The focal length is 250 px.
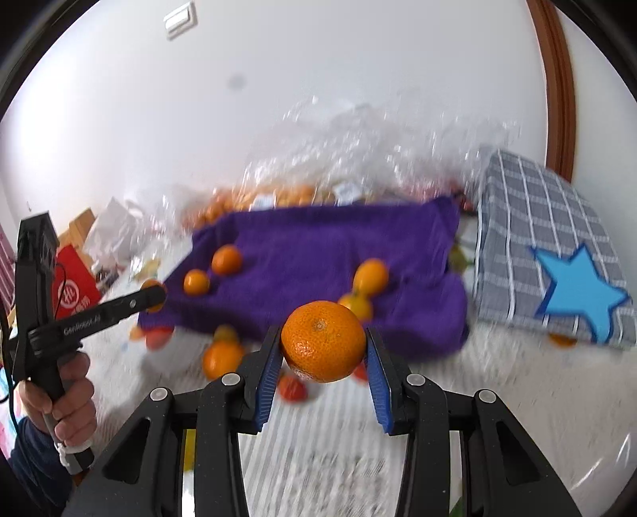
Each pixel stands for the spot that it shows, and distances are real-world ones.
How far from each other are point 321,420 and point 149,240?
44.3 centimetres

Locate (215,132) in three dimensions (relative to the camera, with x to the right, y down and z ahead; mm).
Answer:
(-248, -318, 458)

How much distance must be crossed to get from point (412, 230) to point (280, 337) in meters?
0.250

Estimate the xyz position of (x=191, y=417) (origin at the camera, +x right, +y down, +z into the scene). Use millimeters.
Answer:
(-44, 49, 62)

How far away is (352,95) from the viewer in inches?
15.02

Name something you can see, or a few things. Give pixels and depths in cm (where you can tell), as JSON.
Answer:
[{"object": "tangerine", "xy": [323, 341], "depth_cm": 9.9}, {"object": "lace tablecloth", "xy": [518, 398]}]

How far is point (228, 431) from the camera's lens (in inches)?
2.08

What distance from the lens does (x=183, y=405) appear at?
65mm

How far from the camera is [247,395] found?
0.232 feet

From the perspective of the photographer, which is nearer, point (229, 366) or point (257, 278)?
point (229, 366)

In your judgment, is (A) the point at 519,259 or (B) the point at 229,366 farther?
(A) the point at 519,259

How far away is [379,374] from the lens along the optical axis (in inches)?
3.31

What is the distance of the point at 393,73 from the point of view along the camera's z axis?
33.9cm

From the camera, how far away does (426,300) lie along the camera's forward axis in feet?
0.697

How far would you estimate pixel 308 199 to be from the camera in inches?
16.12

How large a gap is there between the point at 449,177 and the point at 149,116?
2.349ft

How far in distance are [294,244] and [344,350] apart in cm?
25.7

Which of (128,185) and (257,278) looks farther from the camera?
(128,185)
